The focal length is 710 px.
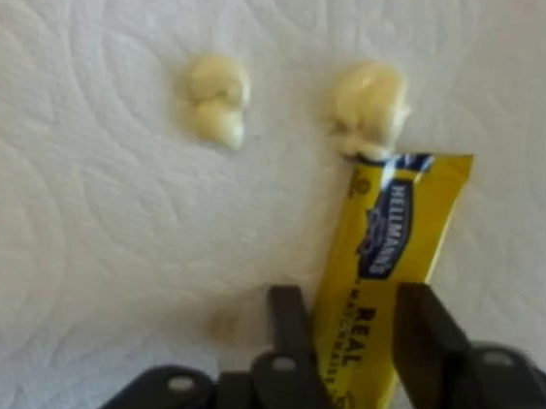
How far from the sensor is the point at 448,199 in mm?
151

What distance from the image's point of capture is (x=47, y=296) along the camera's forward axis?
0.149 meters

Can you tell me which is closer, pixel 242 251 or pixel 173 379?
pixel 173 379

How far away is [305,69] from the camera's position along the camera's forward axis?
135 millimetres

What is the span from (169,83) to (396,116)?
4.3 centimetres

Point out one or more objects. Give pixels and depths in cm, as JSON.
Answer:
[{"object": "pale blob", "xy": [369, 105], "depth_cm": 13.5}, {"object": "folded white paper towel", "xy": [40, 176], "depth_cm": 13.7}, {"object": "yellow sachet", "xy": [394, 225], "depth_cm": 14.9}, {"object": "smaller blob", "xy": [216, 94], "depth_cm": 13.1}]

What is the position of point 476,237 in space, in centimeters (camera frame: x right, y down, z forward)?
(4.5, 0.8, 16.1)

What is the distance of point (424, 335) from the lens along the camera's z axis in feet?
0.485

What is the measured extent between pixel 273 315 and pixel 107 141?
5.1 cm

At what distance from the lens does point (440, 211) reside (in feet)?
0.498

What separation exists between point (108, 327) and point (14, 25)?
6.8cm

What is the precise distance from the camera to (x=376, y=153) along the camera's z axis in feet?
0.463

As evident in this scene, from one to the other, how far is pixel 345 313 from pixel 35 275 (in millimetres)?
67

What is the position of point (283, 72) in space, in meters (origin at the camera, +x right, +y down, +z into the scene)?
(0.002, -0.025, 0.134)

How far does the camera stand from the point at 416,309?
153 mm

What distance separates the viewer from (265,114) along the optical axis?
0.138m

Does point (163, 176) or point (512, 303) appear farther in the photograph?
point (512, 303)

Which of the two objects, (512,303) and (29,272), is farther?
(512,303)
